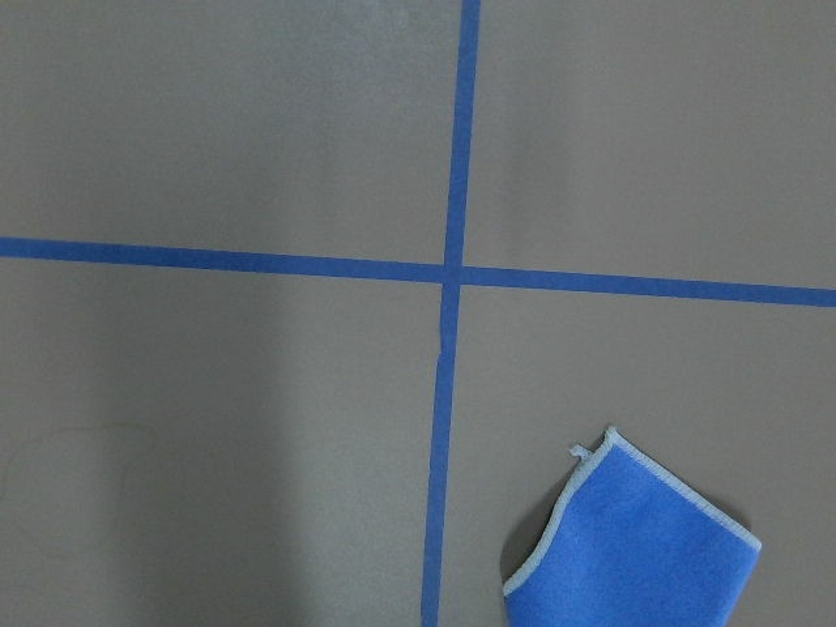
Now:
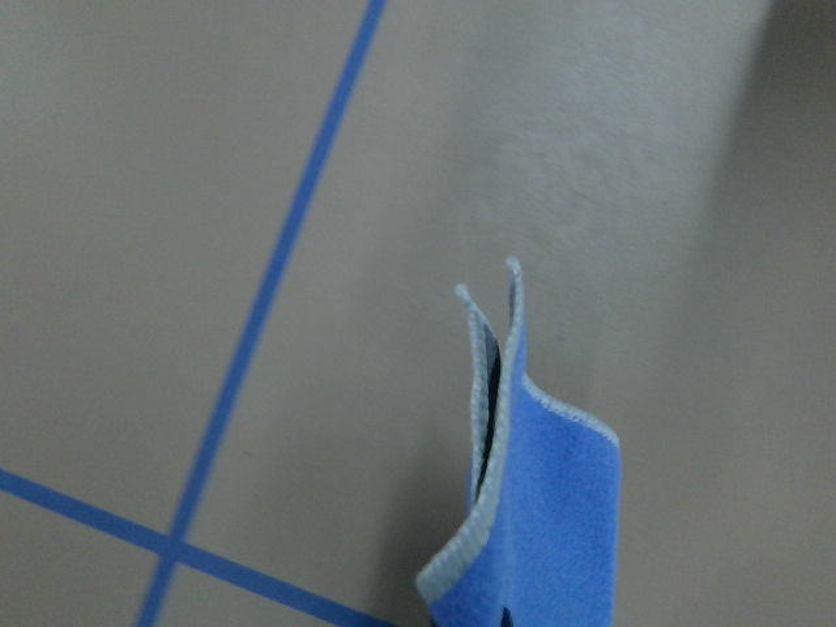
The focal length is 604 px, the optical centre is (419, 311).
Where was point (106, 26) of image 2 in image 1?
out of view
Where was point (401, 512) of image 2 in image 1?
out of view
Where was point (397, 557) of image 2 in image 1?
out of view
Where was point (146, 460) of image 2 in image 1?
out of view
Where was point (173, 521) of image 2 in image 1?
out of view
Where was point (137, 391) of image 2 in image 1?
out of view
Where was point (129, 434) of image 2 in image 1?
out of view
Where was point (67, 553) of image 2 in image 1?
out of view
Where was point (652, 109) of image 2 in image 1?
out of view
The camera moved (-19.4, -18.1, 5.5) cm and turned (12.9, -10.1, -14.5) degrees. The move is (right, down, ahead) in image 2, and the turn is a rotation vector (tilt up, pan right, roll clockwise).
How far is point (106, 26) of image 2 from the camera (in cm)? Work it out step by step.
Match in image 1: out of view, so can't triangulate
Depth ≈ 36.9 cm
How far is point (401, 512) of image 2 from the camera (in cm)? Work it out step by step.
Match in image 1: out of view, so can't triangulate
Depth ≈ 30.7 cm
